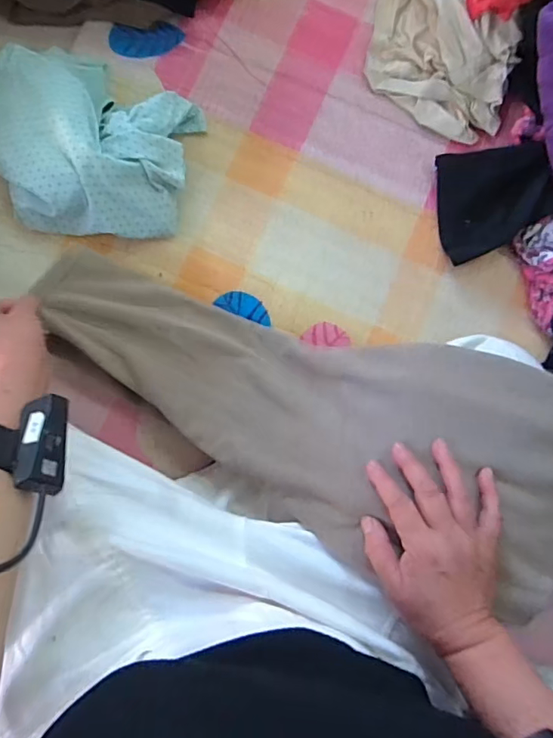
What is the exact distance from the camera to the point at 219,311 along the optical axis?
1.855 ft

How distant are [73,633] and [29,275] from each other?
385 millimetres

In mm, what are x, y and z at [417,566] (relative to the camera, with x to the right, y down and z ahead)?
(103, 145, 399)

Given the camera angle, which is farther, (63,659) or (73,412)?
(73,412)

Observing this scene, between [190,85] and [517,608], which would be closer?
[517,608]

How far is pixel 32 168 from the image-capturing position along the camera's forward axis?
0.51 metres

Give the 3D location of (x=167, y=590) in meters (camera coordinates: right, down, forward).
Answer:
(-0.088, 0.176, 0.420)

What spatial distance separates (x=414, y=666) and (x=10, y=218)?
0.60 metres

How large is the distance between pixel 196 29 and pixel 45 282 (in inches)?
15.03

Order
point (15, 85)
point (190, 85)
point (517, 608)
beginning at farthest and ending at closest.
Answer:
point (190, 85) > point (15, 85) > point (517, 608)

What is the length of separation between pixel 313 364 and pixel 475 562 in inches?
8.41

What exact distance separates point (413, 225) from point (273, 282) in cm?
18.6

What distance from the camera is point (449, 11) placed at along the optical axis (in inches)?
23.29

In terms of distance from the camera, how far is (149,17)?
23.65 inches

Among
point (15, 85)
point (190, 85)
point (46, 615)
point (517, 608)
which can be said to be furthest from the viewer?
point (190, 85)

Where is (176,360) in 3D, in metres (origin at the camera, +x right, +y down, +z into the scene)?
(-0.106, -0.010, 0.535)

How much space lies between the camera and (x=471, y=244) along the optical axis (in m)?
0.61

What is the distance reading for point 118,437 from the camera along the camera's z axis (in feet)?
1.88

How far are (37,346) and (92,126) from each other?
0.26m

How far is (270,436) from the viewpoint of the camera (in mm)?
505

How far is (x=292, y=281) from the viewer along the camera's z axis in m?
0.61

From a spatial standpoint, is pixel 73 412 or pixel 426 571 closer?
pixel 426 571

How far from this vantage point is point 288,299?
600 mm
